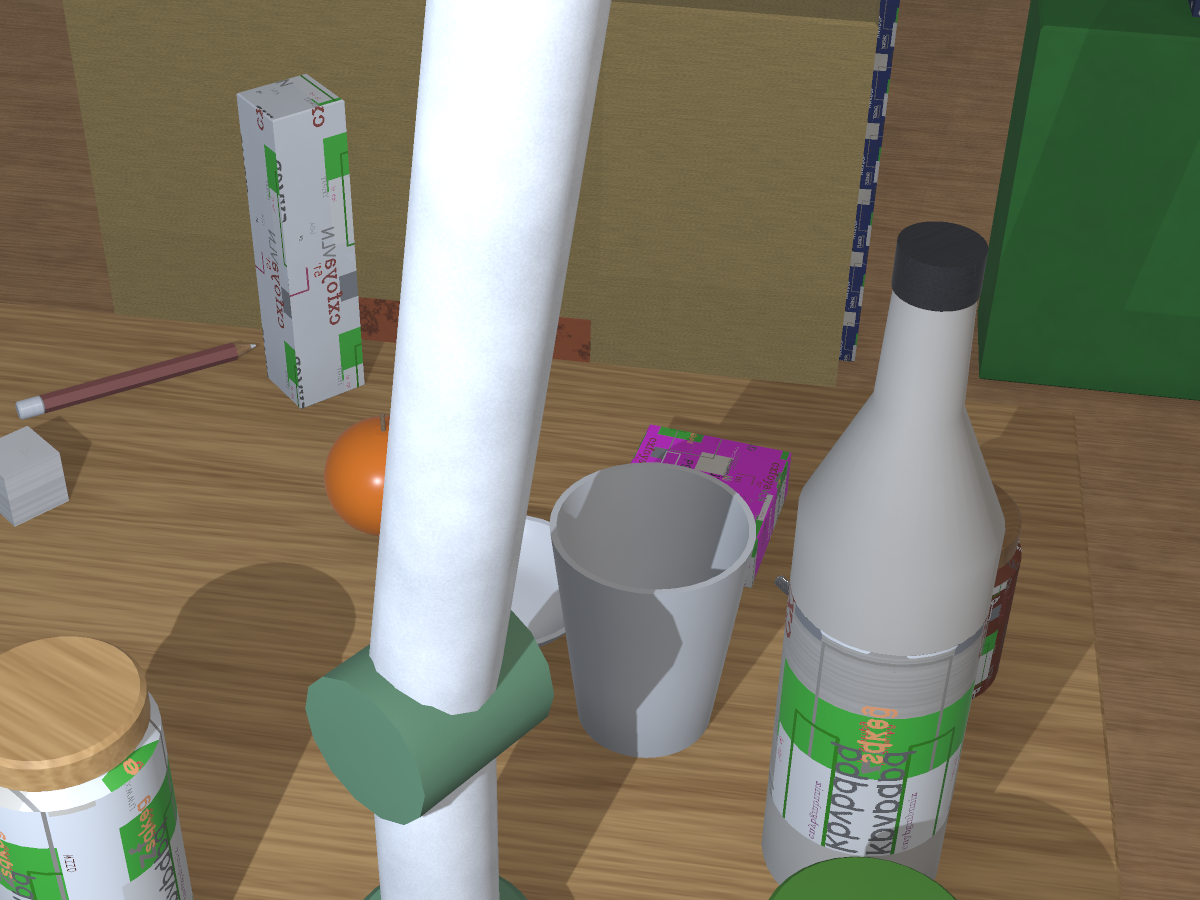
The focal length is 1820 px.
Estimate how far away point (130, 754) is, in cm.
63.8
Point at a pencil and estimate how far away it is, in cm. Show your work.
Pixel: (130, 380)
Opposite edges: (17, 411), (255, 345)
Size in pixels = √((255 − 17)² + (411 − 345)²) = 247 px
Actual size ≈ 14.1 cm
Depth = focal length × actual size ÷ size in pixels = 1820 × 14.1 ÷ 247 = 103.9 cm
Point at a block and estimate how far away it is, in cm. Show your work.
Pixel: (29, 476)
Opposite edges: (19, 429), (36, 515)
Size in pixels = √((36 − 19)² + (515 − 429)²) = 88 px
Actual size ≈ 4.6 cm
Depth = focal length × actual size ÷ size in pixels = 1820 × 4.6 ÷ 88 = 95.1 cm
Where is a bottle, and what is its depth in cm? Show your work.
Pixel: (889, 589)
Opposite edges: (794, 545), (997, 568)
Size in pixels = √((997 − 794)² + (568 − 545)²) = 204 px
Actual size ≈ 7.3 cm
Depth = focal length × actual size ÷ size in pixels = 1820 × 7.3 ÷ 204 = 65.1 cm
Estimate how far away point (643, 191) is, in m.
2.028
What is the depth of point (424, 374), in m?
0.500
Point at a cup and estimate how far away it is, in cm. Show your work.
Pixel: (649, 635)
Opposite edges: (642, 463), (686, 747)
Size in pixels = √((686 − 642)² + (747 − 463)²) = 287 px
Actual size ≈ 13.0 cm
Depth = focal length × actual size ÷ size in pixels = 1820 × 13.0 ÷ 287 = 82.4 cm
